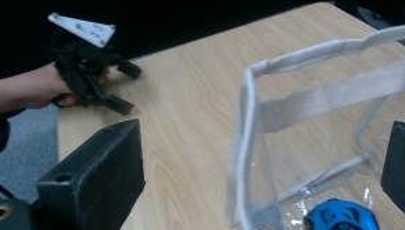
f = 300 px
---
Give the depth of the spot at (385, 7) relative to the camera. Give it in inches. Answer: 52.8 in.
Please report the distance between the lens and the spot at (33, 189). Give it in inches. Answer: 48.8 in.
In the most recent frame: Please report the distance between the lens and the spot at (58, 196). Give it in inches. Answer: 2.5 in.
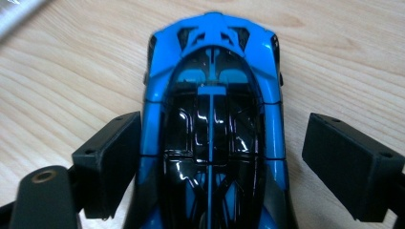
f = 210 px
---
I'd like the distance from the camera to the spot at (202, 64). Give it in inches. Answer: 3.5 in.
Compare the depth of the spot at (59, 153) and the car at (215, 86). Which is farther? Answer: The spot at (59, 153).
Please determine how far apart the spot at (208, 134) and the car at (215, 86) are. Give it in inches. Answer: 0.8 in.
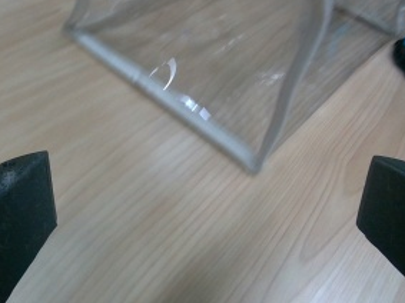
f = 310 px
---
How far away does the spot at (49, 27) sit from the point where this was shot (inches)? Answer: 10.3 in.
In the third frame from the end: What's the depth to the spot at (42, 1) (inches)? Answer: 27.1 in.
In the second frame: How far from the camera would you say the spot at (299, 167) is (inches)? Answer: 4.2 in.
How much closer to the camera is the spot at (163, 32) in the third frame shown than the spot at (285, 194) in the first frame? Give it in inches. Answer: 2.3 in.
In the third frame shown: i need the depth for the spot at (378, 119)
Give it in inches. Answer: 9.9 in.
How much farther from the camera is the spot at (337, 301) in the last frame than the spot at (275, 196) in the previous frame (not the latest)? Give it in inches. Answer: 3.6 in.
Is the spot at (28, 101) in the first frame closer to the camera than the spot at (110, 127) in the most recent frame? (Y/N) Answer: N.
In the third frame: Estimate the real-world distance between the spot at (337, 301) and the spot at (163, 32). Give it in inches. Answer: 9.5 in.
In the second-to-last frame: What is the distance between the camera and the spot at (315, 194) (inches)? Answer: 4.0 in.
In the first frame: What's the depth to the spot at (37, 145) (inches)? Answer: 56.3 in.
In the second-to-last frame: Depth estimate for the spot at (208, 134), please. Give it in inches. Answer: 3.1 in.
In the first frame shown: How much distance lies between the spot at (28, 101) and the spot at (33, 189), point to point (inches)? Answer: 35.3 in.
